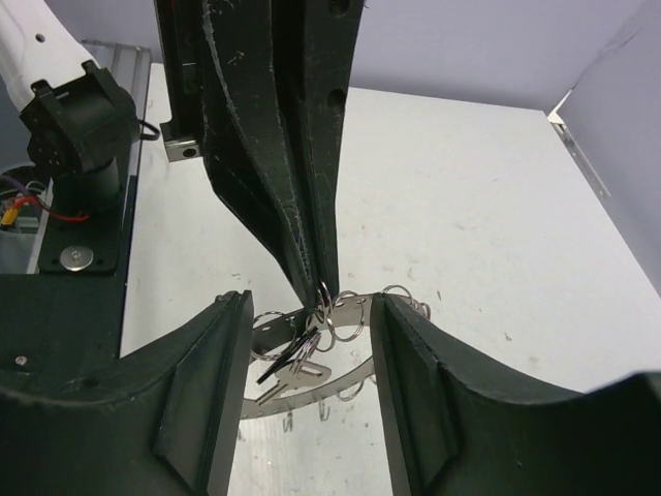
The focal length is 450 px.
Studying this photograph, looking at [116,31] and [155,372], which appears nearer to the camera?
[155,372]

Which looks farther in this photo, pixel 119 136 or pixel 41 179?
pixel 41 179

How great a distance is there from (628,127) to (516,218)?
0.29m

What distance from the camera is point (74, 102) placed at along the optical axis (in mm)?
364

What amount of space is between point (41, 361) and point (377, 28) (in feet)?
2.04

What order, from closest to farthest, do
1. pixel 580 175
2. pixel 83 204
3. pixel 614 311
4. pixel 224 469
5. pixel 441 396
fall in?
pixel 441 396, pixel 224 469, pixel 83 204, pixel 614 311, pixel 580 175

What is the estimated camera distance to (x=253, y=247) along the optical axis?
1.654 feet

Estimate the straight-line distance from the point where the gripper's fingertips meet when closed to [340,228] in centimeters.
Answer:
41.0

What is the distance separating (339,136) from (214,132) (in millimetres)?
52

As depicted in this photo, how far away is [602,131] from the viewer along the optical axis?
794mm

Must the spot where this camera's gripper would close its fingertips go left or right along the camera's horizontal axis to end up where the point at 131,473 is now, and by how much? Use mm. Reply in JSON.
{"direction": "left", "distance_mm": 20}

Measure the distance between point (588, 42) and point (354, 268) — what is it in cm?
60.8

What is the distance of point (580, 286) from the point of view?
61.4cm

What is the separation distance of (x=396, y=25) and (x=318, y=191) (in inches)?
24.25

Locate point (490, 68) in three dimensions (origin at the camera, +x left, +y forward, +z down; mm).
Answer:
(-278, 784, -313)

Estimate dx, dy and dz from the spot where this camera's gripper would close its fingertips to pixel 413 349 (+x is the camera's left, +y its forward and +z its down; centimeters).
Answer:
(-2.4, -5.4, 0.3)

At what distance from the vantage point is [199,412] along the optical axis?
3.48 inches

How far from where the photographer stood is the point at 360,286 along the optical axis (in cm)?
51.4

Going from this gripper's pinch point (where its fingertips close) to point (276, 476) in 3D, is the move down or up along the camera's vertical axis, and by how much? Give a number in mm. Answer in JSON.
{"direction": "down", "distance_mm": 175}

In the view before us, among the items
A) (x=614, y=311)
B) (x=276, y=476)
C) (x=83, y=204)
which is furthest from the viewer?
(x=614, y=311)

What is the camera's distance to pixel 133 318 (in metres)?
0.42

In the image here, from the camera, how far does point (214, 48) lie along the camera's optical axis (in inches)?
5.40

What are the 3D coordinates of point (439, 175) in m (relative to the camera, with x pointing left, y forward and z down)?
(-0.161, 0.670, -0.108)

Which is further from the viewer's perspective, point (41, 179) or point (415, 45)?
point (415, 45)

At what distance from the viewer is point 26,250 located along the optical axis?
42.9cm

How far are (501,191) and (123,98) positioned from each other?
536mm

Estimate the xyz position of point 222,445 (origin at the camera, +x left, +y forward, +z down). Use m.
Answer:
(0.026, 0.108, 0.048)
